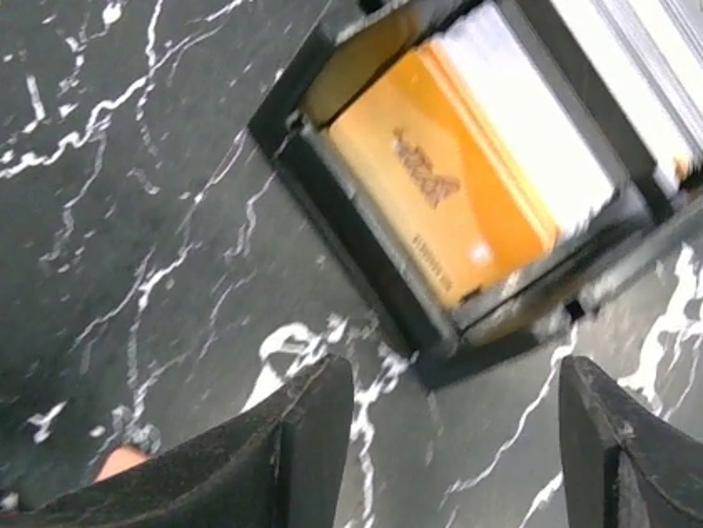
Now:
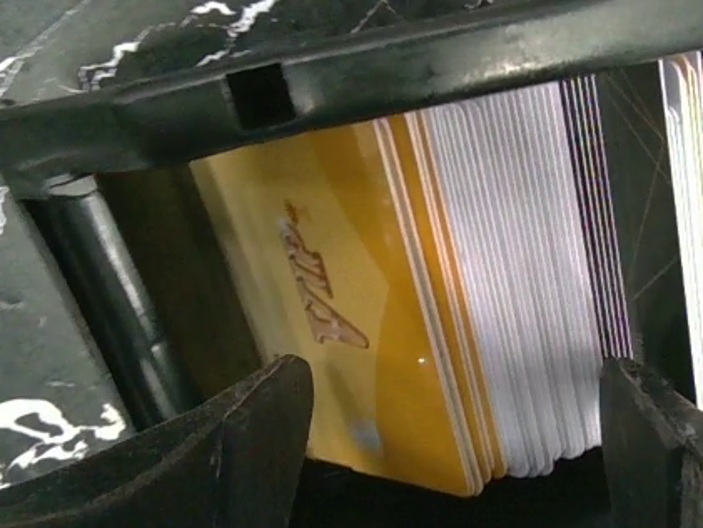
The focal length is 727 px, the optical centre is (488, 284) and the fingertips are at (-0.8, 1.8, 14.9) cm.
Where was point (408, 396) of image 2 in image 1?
[491, 204]
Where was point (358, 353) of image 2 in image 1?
[456, 197]
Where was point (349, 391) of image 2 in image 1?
[460, 228]
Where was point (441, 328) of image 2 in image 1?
[493, 152]
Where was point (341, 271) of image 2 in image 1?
[431, 149]
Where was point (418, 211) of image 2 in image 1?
[457, 93]
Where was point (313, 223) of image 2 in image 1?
[409, 131]
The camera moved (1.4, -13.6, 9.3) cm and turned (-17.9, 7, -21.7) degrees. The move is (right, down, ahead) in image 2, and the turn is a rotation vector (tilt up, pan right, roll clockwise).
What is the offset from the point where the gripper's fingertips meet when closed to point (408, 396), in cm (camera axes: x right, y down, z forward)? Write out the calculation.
Match in image 1: (491, 204)
Lens distortion: small
With the camera's turn undone = (491, 204) rotated by (17.9, -7, 21.7) degrees = (477, -48)
Disparity in y = -48 - 396 = -444 px
Pixels from centre = -48 - 284 = -332 px
Depth = (focal length * move down - pixels from centre * move ahead) / disparity = (727 * (-13.6) - (-332) * 9.3) / (-444) = (-9887.2 - (-3087.6)) / (-444) = -6799.6 / (-444) = 15.3 cm
Right of the camera = (x - centre x) * depth / focal length = (408 - 488) * 15.3 / 727 = -1.7 cm
Down from the camera = (y - centre y) * depth / focal length = (396 - 284) * 15.3 / 727 = 2.4 cm
Offset = (right, down, depth) - fingertips = (-1.7, 2.4, 15.3) - (-0.8, 1.8, 14.9) = (-0.9, 0.6, 0.4) cm
Would closing now pinch that exact spot? yes
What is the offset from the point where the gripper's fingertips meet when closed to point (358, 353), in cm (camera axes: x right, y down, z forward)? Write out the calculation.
Match in image 1: (456, 197)
Lens distortion: small
With the camera's turn undone = (456, 197) rotated by (17.9, -7, 21.7) degrees = (445, -72)
Disparity in y = -72 - 353 = -425 px
Pixels from centre = -72 - 284 = -356 px
Depth = (focal length * move down - pixels from centre * move ahead) / disparity = (727 * (-13.6) - (-356) * 9.3) / (-425) = (-9887.2 - (-3310.8)) / (-425) = -6576.4 / (-425) = 15.5 cm
Right of the camera = (x - centre x) * depth / focal length = (358 - 488) * 15.5 / 727 = -2.8 cm
Down from the camera = (y - centre y) * depth / focal length = (353 - 284) * 15.5 / 727 = 1.5 cm
Offset = (right, down, depth) - fingertips = (-2.8, 1.5, 15.5) - (-0.8, 1.8, 14.9) = (-2.0, -0.3, 0.6) cm
Would closing now pinch that exact spot? maybe
